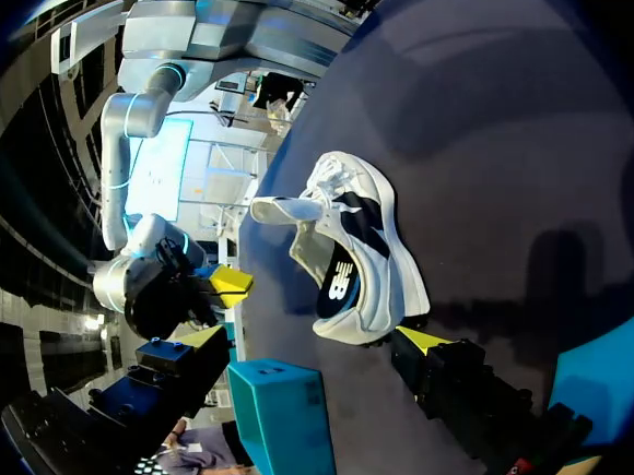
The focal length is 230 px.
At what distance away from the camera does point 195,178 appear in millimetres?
3424

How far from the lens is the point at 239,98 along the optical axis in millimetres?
2507

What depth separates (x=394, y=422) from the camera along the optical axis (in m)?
0.233

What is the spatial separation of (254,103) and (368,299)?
8.950ft

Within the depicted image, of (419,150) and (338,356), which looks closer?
(419,150)

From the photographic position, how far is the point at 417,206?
25.9cm

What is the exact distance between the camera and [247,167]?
3.543 meters

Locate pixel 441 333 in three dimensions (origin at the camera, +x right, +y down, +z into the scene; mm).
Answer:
(136, 104, 211)

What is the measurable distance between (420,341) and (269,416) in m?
0.389

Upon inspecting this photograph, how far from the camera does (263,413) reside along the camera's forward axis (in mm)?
317

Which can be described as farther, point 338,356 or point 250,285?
point 338,356

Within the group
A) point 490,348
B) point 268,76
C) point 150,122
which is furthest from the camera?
point 268,76

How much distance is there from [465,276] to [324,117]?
0.428 meters

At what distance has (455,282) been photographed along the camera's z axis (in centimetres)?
20.7

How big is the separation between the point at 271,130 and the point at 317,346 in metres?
3.242

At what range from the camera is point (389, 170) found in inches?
11.82

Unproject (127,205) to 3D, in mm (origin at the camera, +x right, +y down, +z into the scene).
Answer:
(-1710, -302, 1558)
